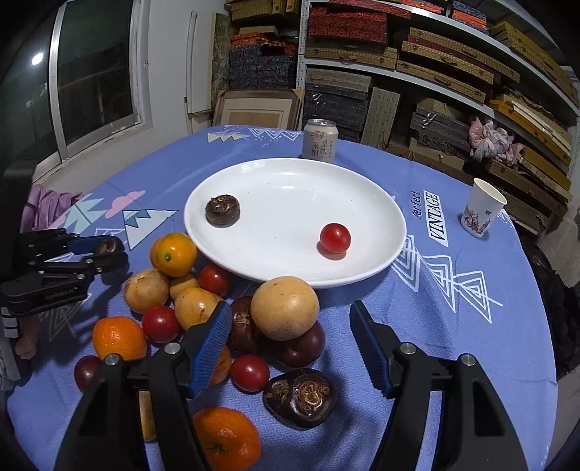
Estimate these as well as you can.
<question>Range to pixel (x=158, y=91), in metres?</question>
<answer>0.948</answer>
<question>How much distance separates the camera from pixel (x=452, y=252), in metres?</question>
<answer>0.256</answer>
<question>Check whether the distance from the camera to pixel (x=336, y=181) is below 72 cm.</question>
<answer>Yep</answer>
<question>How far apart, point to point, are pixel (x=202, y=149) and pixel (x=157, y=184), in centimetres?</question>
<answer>18.0</answer>
